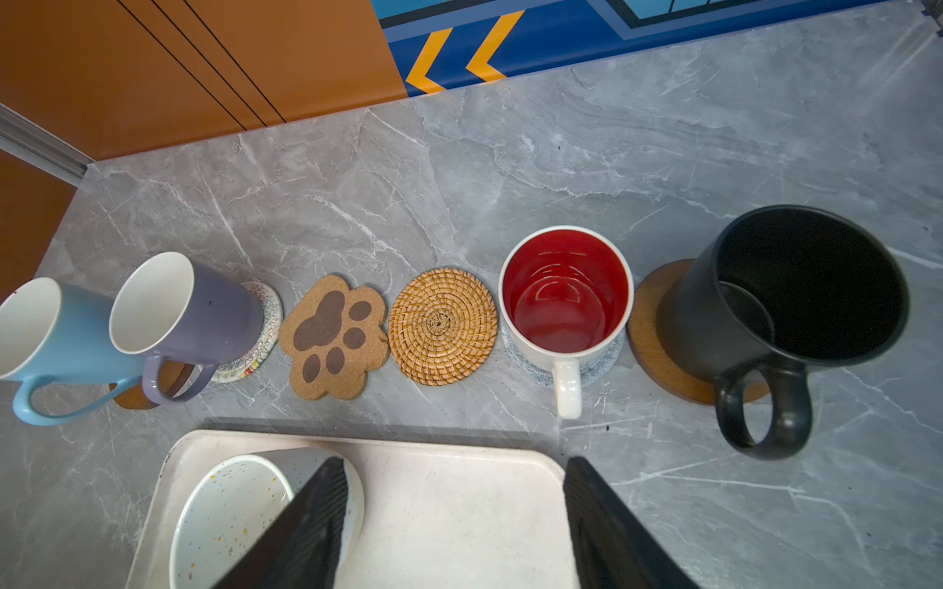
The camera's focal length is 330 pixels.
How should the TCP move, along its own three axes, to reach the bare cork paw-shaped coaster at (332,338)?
left 12.5cm, then down 10.7cm, then forward 21.4cm

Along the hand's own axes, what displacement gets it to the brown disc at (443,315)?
left 1.2cm, then down 7.9cm, then forward 20.8cm

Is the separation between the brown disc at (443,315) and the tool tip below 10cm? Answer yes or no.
no

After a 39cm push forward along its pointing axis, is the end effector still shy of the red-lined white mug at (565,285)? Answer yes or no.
no

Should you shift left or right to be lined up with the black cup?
right

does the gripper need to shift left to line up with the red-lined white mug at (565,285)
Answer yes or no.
no

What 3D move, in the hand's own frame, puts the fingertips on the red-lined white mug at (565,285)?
right 9.2cm, then down 4.0cm, then forward 18.9cm

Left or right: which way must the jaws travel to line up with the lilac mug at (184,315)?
left

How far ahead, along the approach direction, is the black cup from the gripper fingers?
approx. 13.0cm

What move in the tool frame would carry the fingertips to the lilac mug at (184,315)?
left 22.5cm, then down 5.8cm, then forward 17.5cm

